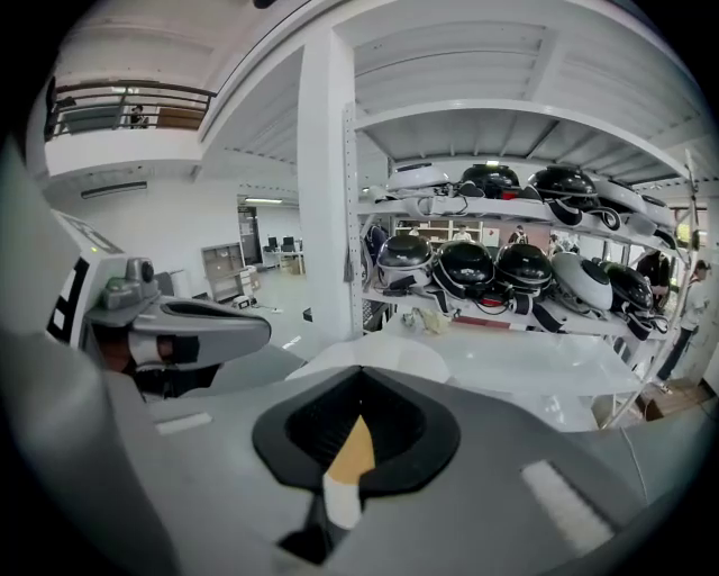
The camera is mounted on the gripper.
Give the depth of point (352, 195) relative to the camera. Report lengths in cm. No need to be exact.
74 cm.
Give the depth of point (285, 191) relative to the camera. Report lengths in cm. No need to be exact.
437 cm.
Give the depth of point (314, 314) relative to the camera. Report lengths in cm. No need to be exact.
96 cm.
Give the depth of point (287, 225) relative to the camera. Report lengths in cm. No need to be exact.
508 cm.
